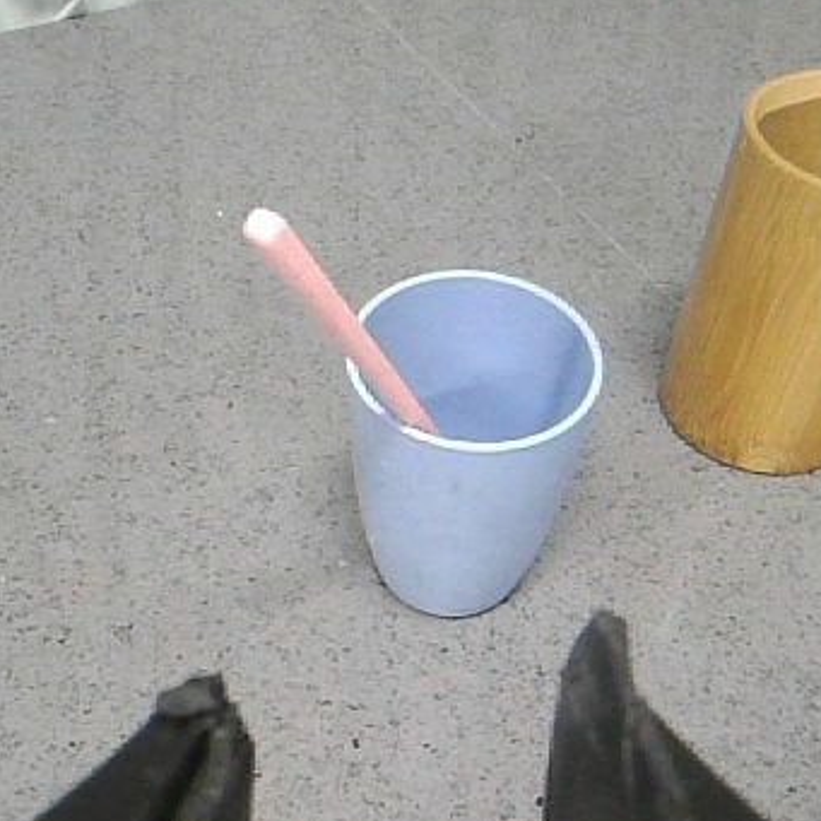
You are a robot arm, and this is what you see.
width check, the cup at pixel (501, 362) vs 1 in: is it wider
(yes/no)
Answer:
Yes
